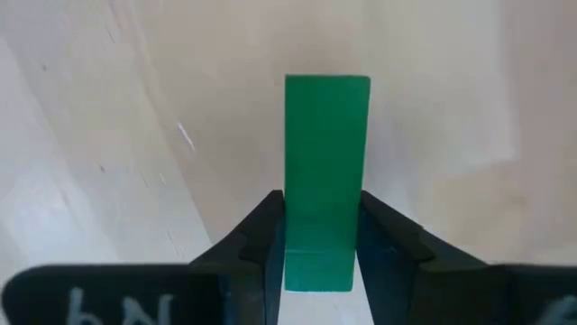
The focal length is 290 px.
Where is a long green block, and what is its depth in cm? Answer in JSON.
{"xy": [325, 98], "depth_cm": 9.0}
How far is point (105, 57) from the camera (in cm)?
11.9
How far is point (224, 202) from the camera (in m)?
0.13
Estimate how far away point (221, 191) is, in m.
0.13
